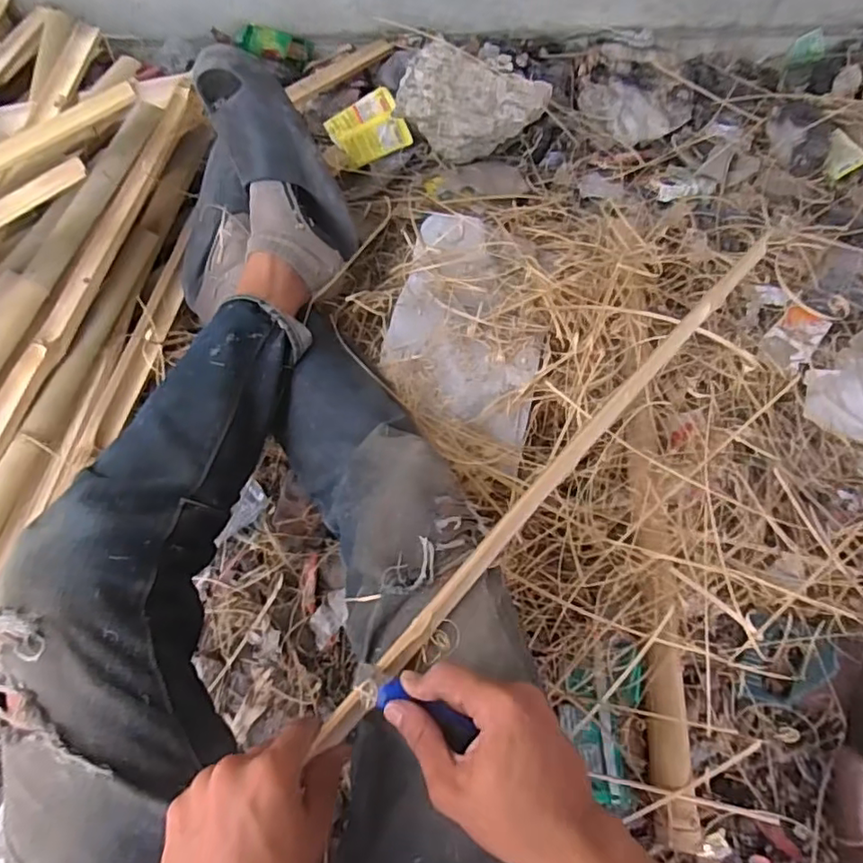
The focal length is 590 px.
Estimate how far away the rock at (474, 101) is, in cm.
97.0
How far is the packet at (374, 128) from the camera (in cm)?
99.1
